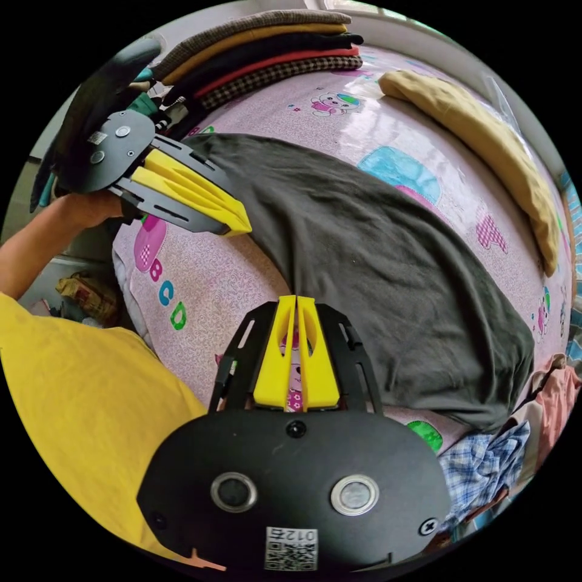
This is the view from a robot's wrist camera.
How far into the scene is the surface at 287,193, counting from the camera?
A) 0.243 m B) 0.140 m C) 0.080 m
A
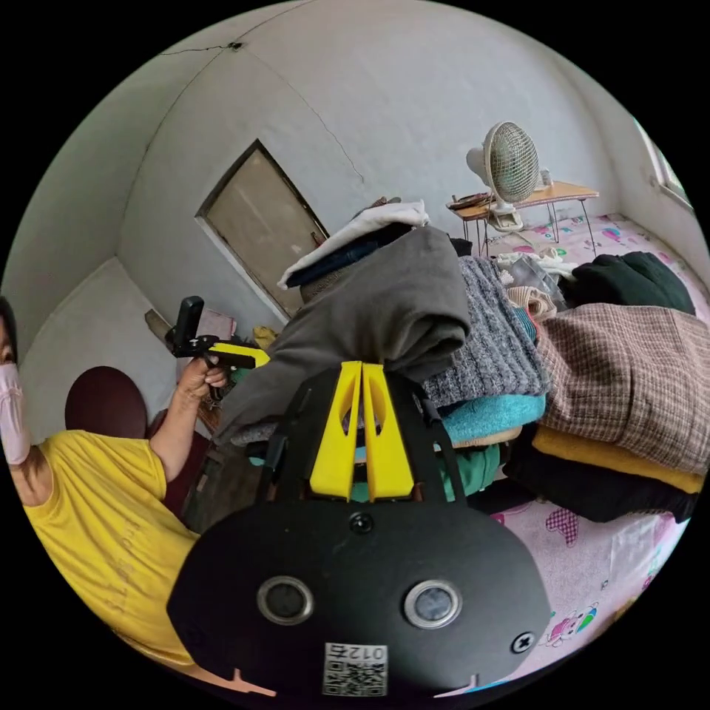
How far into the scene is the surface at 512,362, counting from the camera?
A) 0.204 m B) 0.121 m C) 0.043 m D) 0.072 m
A
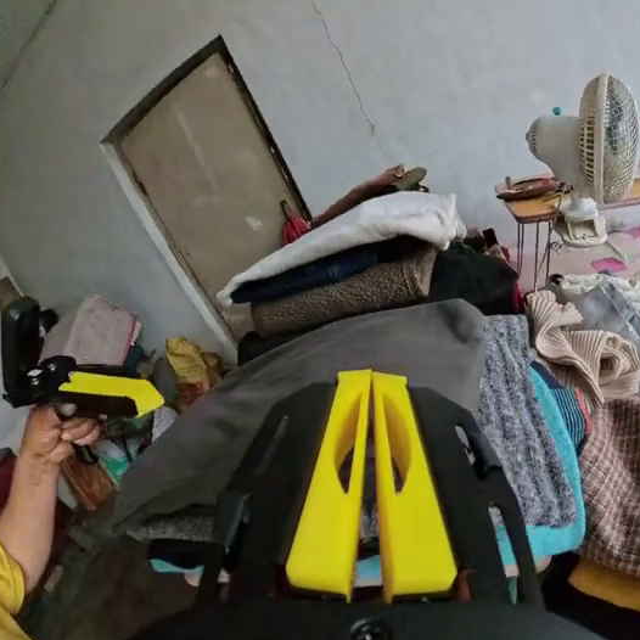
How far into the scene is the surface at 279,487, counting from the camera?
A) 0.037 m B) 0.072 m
B
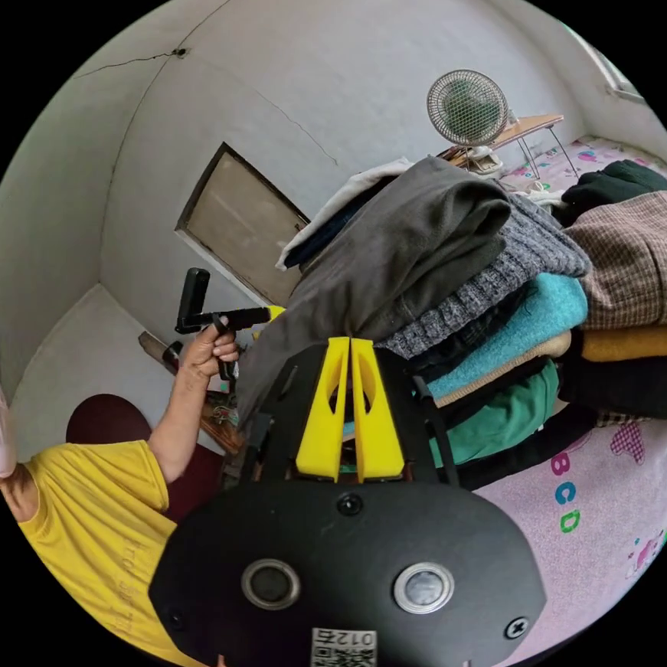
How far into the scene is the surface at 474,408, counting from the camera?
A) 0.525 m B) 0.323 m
B
